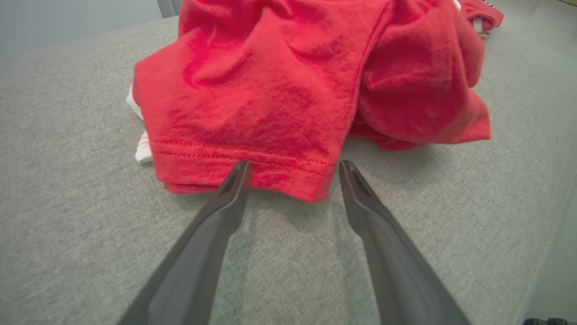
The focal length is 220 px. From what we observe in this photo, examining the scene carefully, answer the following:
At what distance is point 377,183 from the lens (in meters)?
0.132

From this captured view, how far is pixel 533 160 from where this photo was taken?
0.531ft

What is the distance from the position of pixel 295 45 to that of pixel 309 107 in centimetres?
2.7

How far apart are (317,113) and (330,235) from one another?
6.2cm

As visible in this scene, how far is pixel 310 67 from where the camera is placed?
0.305ft

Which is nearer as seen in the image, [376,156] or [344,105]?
[344,105]

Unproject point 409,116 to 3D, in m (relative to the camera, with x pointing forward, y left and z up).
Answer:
(0.106, -0.059, 0.019)

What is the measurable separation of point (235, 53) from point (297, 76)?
0.030m

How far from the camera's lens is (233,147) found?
3.93 inches

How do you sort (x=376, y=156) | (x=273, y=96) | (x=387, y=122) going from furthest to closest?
1. (x=376, y=156)
2. (x=387, y=122)
3. (x=273, y=96)

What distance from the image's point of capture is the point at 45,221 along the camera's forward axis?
0.100 metres

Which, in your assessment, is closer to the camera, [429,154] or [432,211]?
[432,211]

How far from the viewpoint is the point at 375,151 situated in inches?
5.76

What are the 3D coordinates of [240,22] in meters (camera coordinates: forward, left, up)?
(0.099, 0.022, 0.061)

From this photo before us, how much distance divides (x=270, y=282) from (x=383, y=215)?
0.190 ft

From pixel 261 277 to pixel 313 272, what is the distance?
0.078 ft

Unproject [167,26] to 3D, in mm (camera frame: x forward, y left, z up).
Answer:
(228, 128, 138)

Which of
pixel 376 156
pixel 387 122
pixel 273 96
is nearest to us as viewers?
pixel 273 96

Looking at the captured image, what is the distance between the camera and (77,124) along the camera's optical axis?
0.452 feet

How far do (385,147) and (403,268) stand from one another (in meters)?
0.098

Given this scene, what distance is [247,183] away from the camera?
9.6 cm

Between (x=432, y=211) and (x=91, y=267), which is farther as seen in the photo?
(x=432, y=211)

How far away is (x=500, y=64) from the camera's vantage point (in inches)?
9.45
